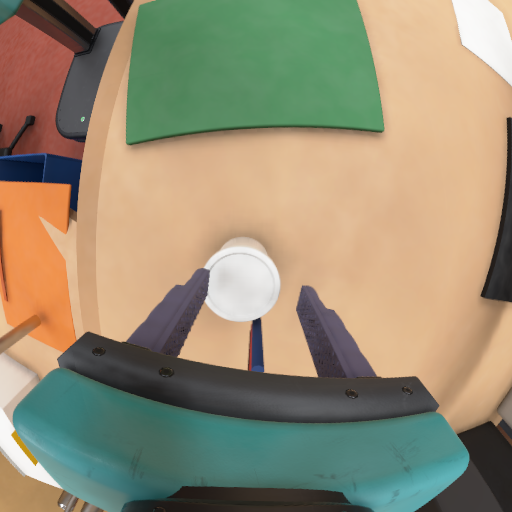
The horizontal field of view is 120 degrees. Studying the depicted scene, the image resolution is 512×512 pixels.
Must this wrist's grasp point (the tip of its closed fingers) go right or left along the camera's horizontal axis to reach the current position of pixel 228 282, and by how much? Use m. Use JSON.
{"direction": "left", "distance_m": 0.024}

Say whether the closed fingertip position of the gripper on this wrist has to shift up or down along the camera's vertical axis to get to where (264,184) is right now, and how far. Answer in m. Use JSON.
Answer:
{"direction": "up", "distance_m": 0.114}

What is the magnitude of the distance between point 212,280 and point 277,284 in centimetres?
6.0

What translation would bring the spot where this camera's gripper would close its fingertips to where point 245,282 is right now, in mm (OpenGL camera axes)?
(-8, 5, -16)

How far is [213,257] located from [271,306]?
0.071m

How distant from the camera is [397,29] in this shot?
0.711 ft

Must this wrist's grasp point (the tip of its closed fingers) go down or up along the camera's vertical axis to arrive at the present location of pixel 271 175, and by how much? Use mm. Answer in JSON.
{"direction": "up", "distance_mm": 125}

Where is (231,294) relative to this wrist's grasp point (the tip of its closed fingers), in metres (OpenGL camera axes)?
(-0.021, -0.006, -0.019)

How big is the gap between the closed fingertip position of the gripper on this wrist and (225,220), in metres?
0.118

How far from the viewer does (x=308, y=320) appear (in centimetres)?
16.4

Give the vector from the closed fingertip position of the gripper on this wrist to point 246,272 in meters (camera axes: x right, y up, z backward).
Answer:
(-0.007, 0.015, -0.014)

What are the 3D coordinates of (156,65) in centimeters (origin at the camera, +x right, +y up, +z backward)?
(-12.9, 24.7, -23.1)

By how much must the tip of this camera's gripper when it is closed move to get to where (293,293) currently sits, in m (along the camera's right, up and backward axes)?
(0.051, -0.020, -0.109)

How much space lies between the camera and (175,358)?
2.81 inches

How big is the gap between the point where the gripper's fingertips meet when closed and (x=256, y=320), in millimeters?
53

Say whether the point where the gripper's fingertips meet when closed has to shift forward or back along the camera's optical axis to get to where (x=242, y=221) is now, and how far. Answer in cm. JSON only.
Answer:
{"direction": "forward", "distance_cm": 8.7}

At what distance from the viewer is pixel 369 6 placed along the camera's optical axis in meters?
0.208

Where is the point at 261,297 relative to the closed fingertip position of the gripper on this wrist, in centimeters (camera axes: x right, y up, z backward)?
(0.7, -0.9, -2.0)

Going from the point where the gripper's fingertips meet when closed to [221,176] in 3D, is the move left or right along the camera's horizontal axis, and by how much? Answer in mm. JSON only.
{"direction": "left", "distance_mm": 40}

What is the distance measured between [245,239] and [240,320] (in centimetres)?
9.4
